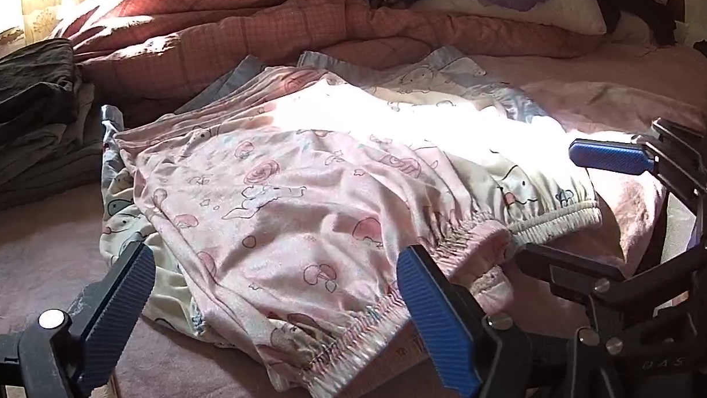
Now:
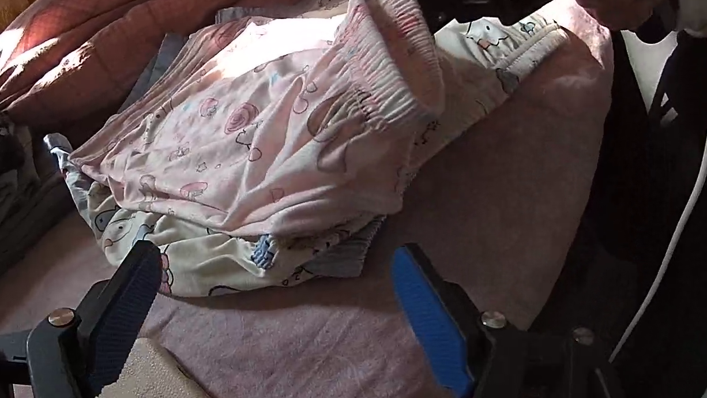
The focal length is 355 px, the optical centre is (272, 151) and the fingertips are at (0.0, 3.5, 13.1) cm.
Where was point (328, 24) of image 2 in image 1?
[387, 112]
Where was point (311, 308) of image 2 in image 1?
[220, 369]
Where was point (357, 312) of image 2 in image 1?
[249, 393]
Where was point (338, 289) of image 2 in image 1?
[248, 368]
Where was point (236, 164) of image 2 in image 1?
[230, 215]
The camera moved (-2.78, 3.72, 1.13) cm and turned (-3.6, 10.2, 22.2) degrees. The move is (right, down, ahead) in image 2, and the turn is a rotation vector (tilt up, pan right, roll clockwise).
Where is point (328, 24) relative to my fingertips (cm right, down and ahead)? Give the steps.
Match in image 1: (387, 112)
Lens distortion: too large to triangulate
Depth ≈ 32.3 cm
Right of the camera ≈ 5.3 cm
Down from the camera ≈ -12.2 cm
From the fingertips = (right, down, depth) − fingertips = (5.3, -12.2, 32.3) − (0.0, 3.5, 13.1) = (5.3, -15.7, 19.2) cm
Would the fingertips close on that exact spot? no
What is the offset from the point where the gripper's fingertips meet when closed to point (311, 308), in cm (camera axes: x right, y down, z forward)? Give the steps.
Match in image 1: (220, 369)
Lens distortion: large, but it has little effect on this depth
Corrected for the turn = (220, 369) rotated by (3.6, -10.2, -22.2) degrees = (240, 359)
Shift in x = 240 − 311 = -71 px
Pixels from centre = 240 − 272 = -32 px
Depth = (focal length × move right − pixels from centre × move ahead) ÷ shift = (355 × (-2.78) − (-32) × 1.13) ÷ (-71) = (-986.9 − (-36.16)) ÷ (-71) = -950.74 ÷ (-71) = 13.4 cm
Right of the camera ≈ 1.6 cm
Down from the camera ≈ 6.4 cm
From the fingertips = (right, down, depth) − fingertips = (1.6, 6.4, 13.4) − (0.0, 3.5, 13.1) = (1.6, 2.9, 0.3) cm
Would the fingertips close on that exact spot? no
